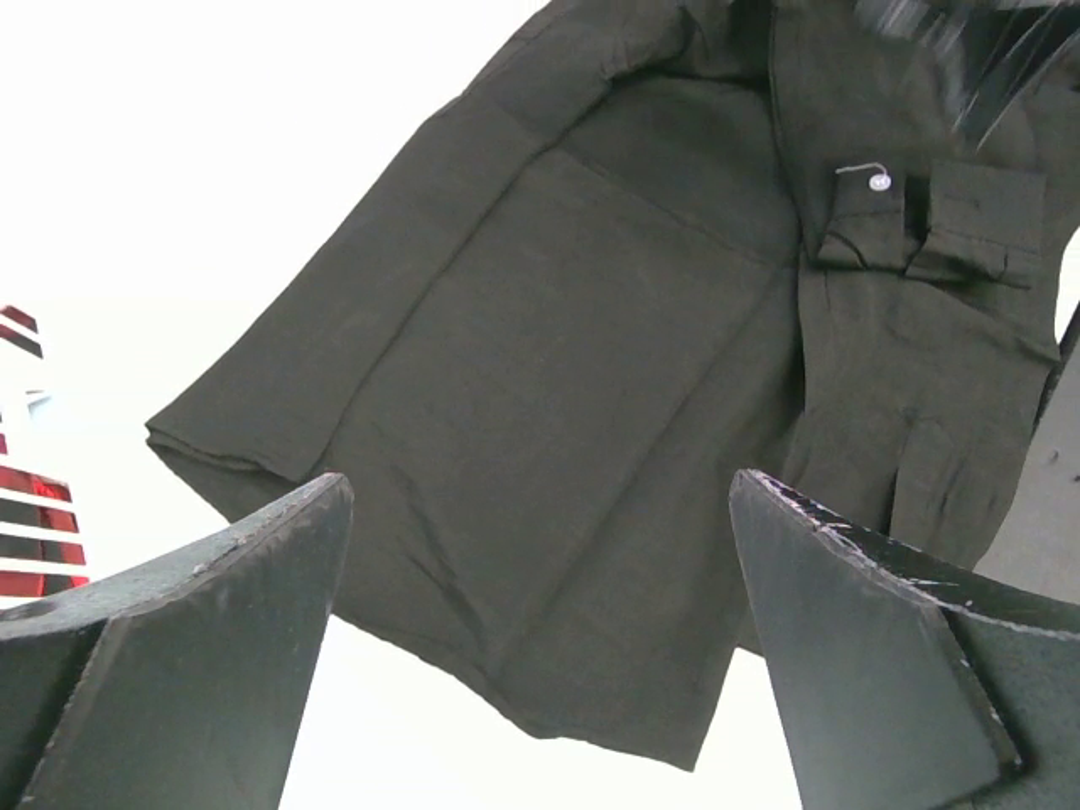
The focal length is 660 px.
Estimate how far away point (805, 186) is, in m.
0.431
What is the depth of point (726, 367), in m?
0.401
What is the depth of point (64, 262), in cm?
48.0
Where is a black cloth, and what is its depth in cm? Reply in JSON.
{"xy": [613, 291], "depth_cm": 42.5}
